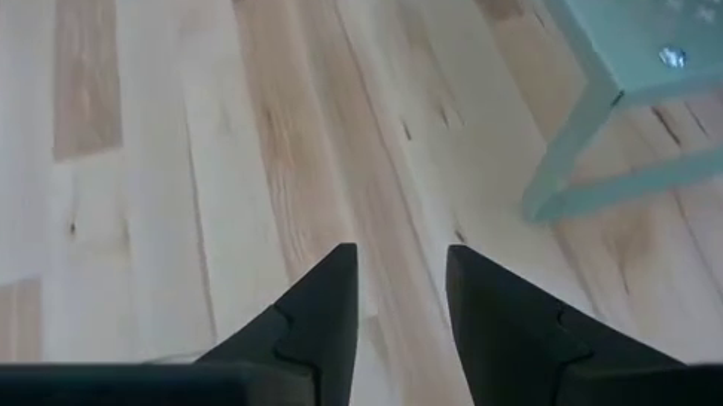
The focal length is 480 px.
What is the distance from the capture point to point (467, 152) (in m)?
0.302

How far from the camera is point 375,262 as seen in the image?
27.6 cm

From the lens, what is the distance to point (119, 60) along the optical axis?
1.118ft

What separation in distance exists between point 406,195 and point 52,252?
0.697 feet

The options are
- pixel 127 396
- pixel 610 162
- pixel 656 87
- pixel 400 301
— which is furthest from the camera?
pixel 610 162

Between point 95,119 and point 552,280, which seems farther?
point 95,119

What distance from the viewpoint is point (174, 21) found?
353 millimetres

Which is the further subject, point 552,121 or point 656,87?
point 552,121

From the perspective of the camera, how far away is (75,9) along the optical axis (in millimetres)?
362

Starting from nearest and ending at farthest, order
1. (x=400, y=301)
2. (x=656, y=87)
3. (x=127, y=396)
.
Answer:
(x=127, y=396) < (x=656, y=87) < (x=400, y=301)

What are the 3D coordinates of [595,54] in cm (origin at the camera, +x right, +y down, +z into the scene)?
(8.0, -5.1, 16.2)

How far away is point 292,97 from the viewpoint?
323mm

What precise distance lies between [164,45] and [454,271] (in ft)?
1.049

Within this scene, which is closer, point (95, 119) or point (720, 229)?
point (720, 229)

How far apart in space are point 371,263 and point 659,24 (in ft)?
0.579

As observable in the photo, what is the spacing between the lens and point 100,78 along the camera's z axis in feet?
1.100

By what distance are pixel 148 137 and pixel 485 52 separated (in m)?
0.235

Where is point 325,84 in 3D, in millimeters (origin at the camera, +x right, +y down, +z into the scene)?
(-25, -81, 327)

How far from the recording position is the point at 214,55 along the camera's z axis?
1.113ft

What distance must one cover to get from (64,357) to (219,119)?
16.3 centimetres

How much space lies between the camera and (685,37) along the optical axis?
16.4 cm

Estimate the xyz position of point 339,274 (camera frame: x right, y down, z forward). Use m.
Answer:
(-0.004, 0.013, 0.089)

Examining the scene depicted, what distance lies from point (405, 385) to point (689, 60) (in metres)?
0.189
